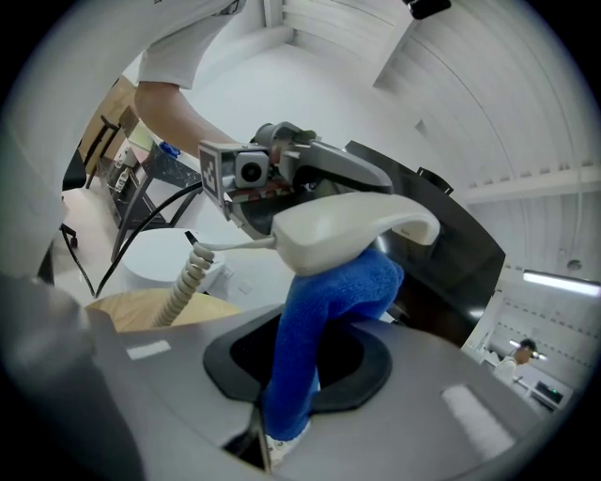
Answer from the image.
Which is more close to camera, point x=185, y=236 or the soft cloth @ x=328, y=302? soft cloth @ x=328, y=302
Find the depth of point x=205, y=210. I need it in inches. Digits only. 38.5
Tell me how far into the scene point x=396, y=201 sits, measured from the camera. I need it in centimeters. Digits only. 8.4
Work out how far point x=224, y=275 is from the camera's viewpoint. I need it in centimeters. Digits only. 104.3
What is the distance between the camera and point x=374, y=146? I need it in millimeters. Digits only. 1153
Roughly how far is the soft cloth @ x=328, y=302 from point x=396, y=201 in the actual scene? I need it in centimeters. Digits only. 7.9
